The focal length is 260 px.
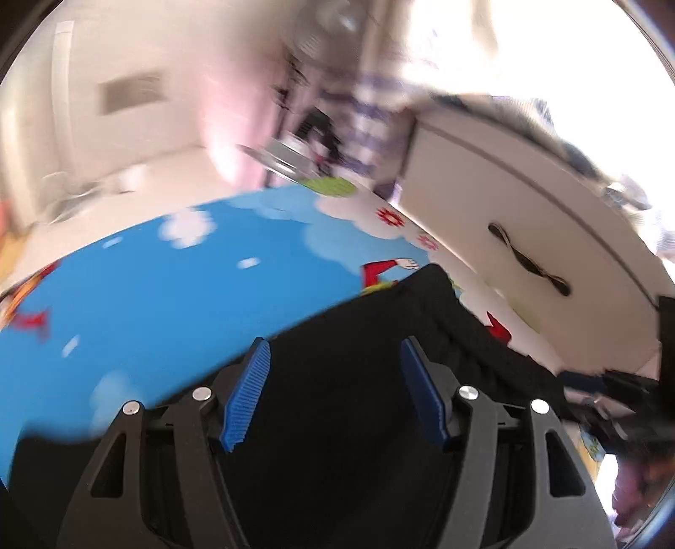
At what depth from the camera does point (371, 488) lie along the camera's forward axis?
0.11m

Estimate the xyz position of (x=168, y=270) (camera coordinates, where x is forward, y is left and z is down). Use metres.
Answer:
(0.221, 0.168, -0.008)

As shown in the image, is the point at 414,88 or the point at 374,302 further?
the point at 414,88

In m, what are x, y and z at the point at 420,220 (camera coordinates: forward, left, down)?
(0.359, -0.120, -0.084)

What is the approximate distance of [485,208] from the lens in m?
0.27

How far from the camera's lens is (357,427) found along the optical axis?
0.441 ft

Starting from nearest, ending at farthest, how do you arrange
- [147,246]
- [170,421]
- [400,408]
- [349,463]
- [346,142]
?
[170,421]
[349,463]
[400,408]
[147,246]
[346,142]

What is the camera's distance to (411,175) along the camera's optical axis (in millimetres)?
342

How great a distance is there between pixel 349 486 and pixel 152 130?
0.75 meters

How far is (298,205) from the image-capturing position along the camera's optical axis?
33.8cm

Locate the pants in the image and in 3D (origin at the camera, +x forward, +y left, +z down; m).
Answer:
(380, 304), at (0.180, -0.030, 0.018)

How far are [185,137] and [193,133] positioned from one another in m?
0.03

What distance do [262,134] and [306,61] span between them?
289 millimetres

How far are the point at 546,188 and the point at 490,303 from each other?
0.484ft

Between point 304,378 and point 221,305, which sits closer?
point 304,378

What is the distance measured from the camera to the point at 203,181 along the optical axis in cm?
42.7

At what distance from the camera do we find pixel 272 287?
0.23 metres

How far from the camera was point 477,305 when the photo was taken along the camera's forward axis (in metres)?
0.26
